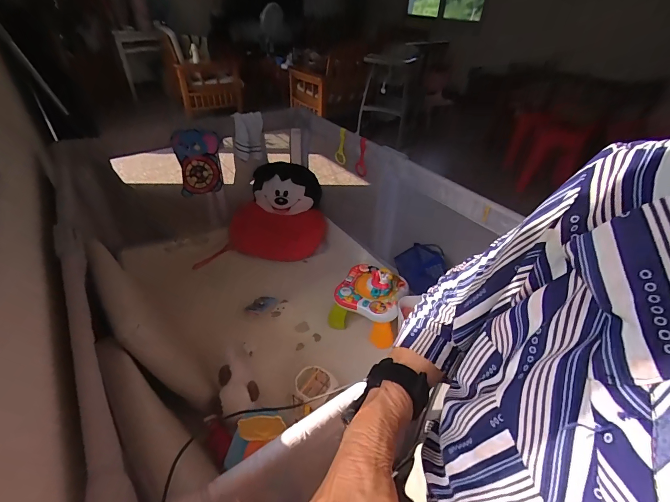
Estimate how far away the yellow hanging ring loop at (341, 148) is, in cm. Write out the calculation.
Opposite edges: (341, 127), (341, 165)
Real span ~ 16.8 cm
Span in pixels = 165 - 127 = 38 px
Focal length ~ 340 px
Depth = focal length * real span / span in pixels = 340 * 16.8 / 38 = 150.3 cm
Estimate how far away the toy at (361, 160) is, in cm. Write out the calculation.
Opposite edges: (362, 137), (362, 178)
Real span ~ 17.6 cm
Span in pixels = 178 - 137 = 41 px
Depth = focal length * real span / span in pixels = 340 * 17.6 / 41 = 146.0 cm
